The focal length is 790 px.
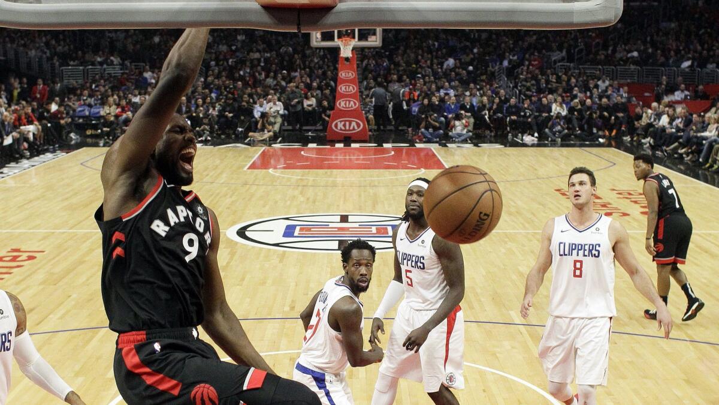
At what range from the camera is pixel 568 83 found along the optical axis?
2680 centimetres

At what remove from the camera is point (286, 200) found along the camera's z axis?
13.5m

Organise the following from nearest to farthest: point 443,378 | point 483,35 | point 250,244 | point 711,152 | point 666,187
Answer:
point 443,378, point 666,187, point 250,244, point 711,152, point 483,35

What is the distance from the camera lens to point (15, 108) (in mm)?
20109

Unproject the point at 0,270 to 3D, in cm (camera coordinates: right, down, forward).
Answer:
(-405, 76, 896)

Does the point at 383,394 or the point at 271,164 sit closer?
the point at 383,394

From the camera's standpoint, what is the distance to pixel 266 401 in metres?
2.61

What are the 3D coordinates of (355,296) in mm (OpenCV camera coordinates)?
(-25, 518, 4371)

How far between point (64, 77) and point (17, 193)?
15.4 meters

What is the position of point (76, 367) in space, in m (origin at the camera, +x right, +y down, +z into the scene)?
(-2.17, 1.26, 6.09)

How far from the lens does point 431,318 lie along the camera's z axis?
4664mm

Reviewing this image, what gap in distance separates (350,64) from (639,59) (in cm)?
1348

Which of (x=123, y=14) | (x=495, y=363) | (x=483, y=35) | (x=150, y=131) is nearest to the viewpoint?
(x=150, y=131)

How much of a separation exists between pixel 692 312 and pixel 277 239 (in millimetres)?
5361

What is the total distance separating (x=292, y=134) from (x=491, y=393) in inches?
771

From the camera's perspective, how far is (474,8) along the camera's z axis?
10.7 ft

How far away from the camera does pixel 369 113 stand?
83.9ft

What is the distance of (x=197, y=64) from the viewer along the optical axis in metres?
2.68

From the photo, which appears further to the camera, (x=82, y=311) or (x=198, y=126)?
(x=198, y=126)

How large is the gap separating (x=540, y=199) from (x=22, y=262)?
831 centimetres

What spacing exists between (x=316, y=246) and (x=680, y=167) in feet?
35.8

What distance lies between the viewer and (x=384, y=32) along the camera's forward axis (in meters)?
29.3

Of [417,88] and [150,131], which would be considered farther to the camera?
[417,88]
